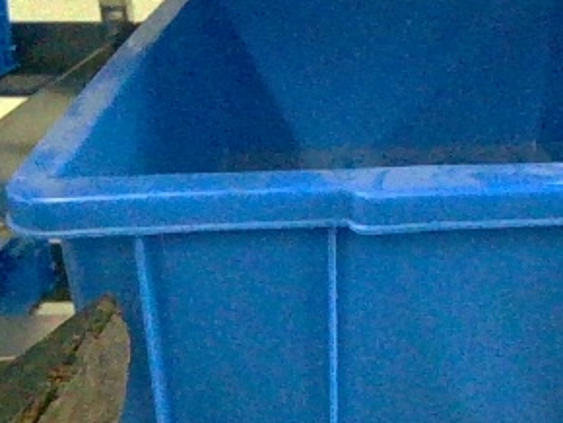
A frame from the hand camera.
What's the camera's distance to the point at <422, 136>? around 29.3 in
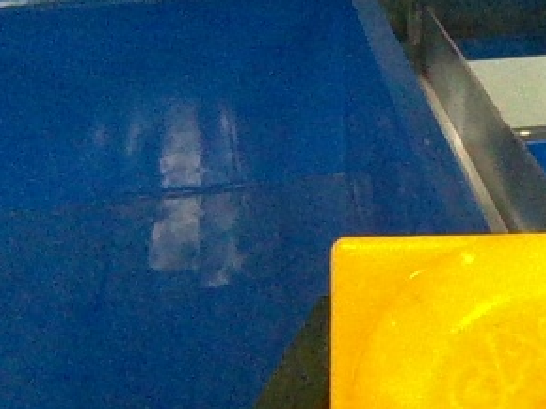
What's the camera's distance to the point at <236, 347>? around 19.5 in
